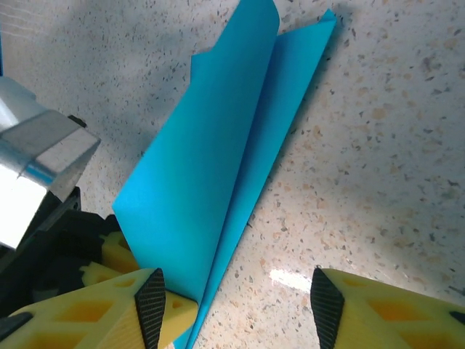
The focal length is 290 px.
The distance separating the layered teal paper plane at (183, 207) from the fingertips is 4.3 centimeters.
